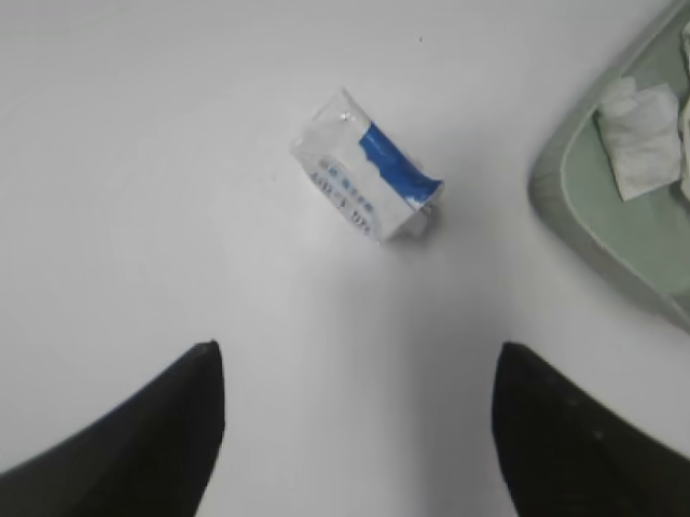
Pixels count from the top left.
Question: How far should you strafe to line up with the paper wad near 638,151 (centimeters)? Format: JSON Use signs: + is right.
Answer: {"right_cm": 16.4}

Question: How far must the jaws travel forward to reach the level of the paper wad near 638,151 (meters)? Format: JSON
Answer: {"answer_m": 0.206}

